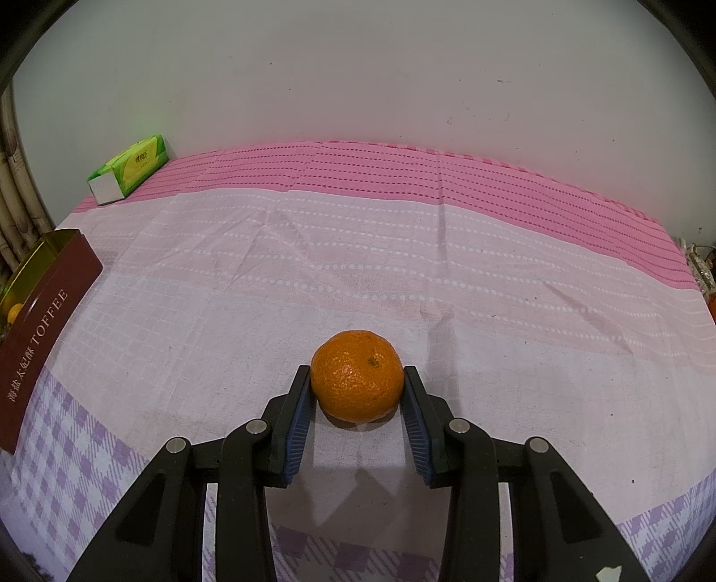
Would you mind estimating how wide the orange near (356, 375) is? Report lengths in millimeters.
38 mm.
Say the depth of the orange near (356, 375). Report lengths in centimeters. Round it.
10 cm.
